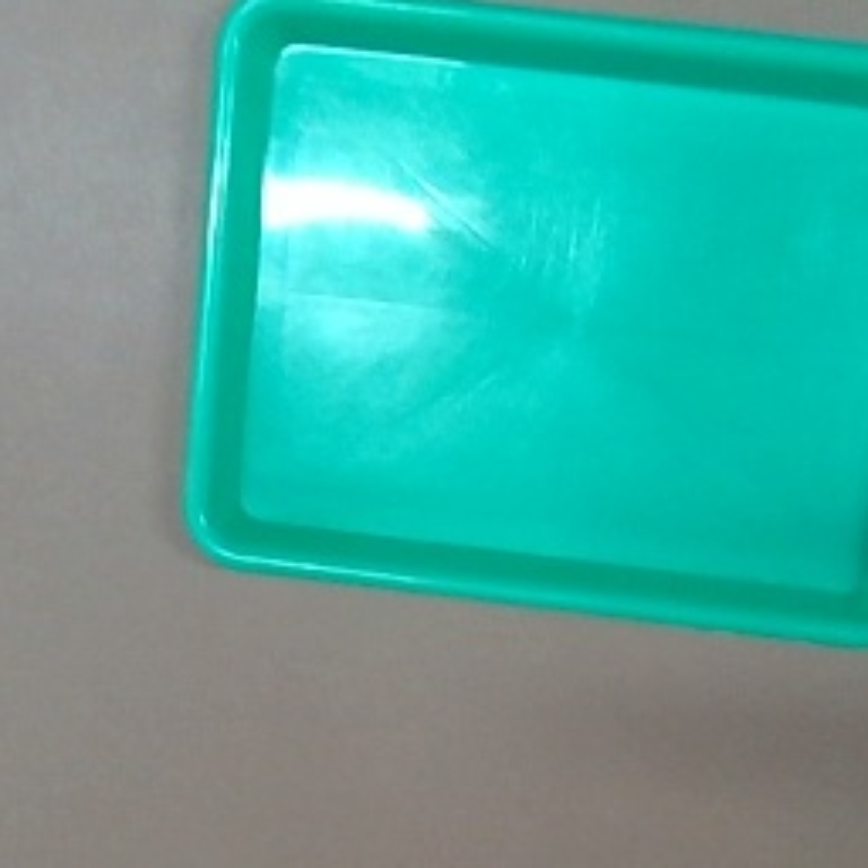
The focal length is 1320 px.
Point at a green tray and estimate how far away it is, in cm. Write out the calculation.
Pixel: (601, 313)
Edge pixels: (560, 607), (623, 20)
Span in the image = √((623 − 560)² + (607 − 20)²) = 590 px
Physical span ≈ 25.1 cm
Depth = focal length × physical span / span in the image = 1320 × 25.1 / 590 = 56.2 cm
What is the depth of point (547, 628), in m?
0.624
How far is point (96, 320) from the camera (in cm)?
60.6
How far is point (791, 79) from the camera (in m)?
0.557
